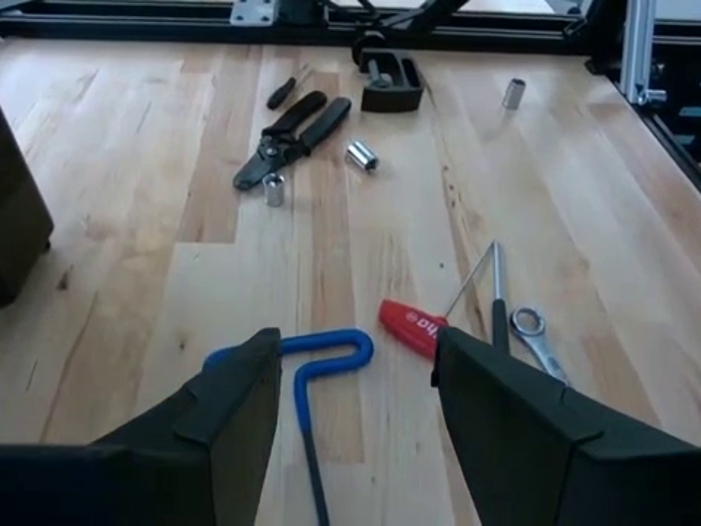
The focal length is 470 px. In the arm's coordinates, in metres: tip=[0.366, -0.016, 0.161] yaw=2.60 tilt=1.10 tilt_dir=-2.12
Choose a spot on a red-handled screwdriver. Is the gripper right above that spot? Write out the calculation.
Red-handled screwdriver: pixel (412, 323)
Going straight down, the gripper lands: below the picture
Offset right in the picture ~ 0.048 m
Offset up in the picture ~ 0.116 m
Picture right, in the arm's axes = (cos(yaw), sin(yaw)) = (cos(2.60), sin(2.60)) = (-0.857, 0.516)
Picture up, in the arm's axes = (-sin(yaw), cos(yaw)) = (-0.516, -0.857)
Move = offset right * picture right + offset up * picture up = 0.048 * (-0.857, 0.516) + 0.116 * (-0.516, -0.857) = (-0.101, -0.075) m
Goal = tip + move = (0.366, -0.016) + (-0.101, -0.075) = (0.265, -0.091) m
Distance to move = sqrt((-0.101)**2 + (-0.075)**2) = 0.126 m
Lined up (within 0.02 m)? 0.126 >= 0.02, so no
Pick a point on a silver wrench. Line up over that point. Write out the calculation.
Silver wrench: pixel (532, 330)
Going straight down, the gripper lands: below the picture
Offset right in the picture ~ 0.130 m
Offset up in the picture ~ 0.121 m
Picture right, in the arm's axes = (cos(yaw), sin(yaw)) = (cos(2.60), sin(2.60)) = (-0.857, 0.516)
Picture up, in the arm's axes = (-sin(yaw), cos(yaw)) = (-0.516, -0.857)
Move = offset right * picture right + offset up * picture up = 0.130 * (-0.857, 0.516) + 0.121 * (-0.516, -0.857) = (-0.174, -0.037) m
Goal = tip + move = (0.366, -0.016) + (-0.174, -0.037) = (0.192, -0.053) m
Distance to move = sqrt((-0.174)**2 + (-0.037)**2) = 0.178 m
Lined up to begin with (within 0.02 m)? 0.178 >= 0.02, so no
